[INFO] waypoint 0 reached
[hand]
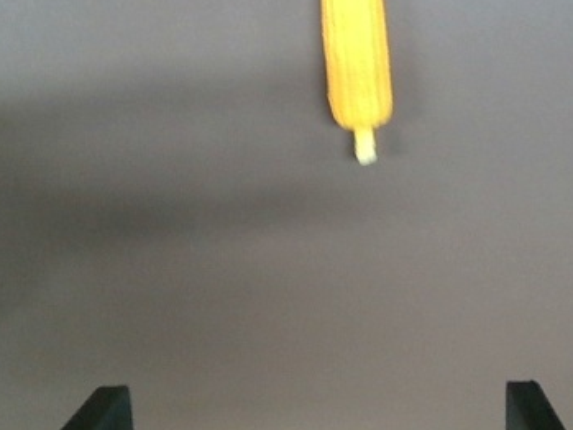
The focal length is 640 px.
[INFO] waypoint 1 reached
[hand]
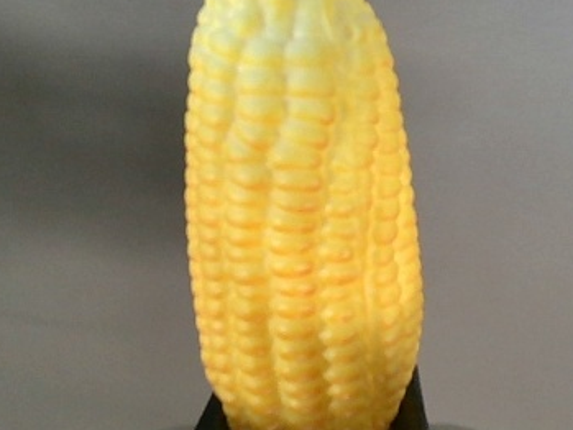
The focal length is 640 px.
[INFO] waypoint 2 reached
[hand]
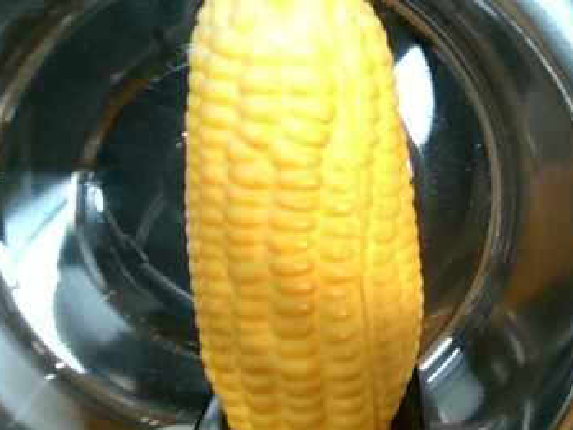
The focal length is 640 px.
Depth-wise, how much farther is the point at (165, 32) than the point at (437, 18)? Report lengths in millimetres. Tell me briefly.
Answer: By about 37 mm.
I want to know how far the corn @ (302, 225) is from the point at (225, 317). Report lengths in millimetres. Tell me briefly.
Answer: Just about 24 mm.
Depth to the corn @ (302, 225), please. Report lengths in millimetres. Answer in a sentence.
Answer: Its depth is about 111 mm.
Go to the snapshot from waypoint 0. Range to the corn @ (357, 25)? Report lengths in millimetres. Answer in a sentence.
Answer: It's about 467 mm away.
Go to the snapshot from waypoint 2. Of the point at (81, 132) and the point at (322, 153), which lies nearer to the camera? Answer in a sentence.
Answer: That's the point at (322, 153).
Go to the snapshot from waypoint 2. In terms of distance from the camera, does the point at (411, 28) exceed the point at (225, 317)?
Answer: yes
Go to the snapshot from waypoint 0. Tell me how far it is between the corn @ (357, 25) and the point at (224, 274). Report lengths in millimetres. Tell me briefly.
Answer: 259 mm or so.
